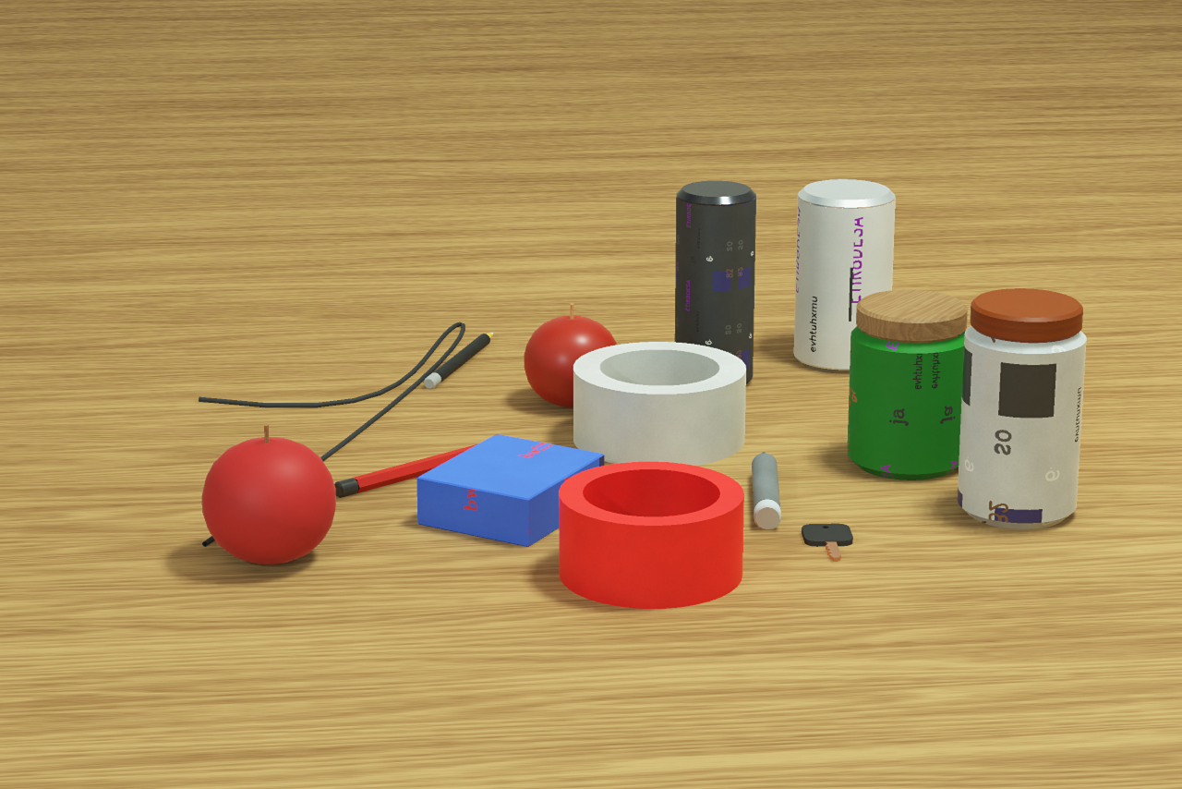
Of the point at x=657, y=729 and the point at x=873, y=412, nearest the camera position is the point at x=657, y=729.
distance from the can located at x=716, y=267 to the point at x=282, y=606 is roughly 0.45 metres
The camera sees the jar located at x=906, y=384 at a depth of 1.65 metres.
In camera coordinates, the can located at x=716, y=267 has a depth of 1.81 metres.
Measured in 3D, the distance from the point at x=758, y=465 to the jar located at x=906, y=384 is 0.10 metres.
The distance between the lens and the point at x=368, y=535 is 1.59 metres.
Seen from the camera, of the point at x=850, y=172 and the point at x=758, y=465 the further one is the point at x=850, y=172.
The camera is separated from the point at x=499, y=699 by 1.37 metres.
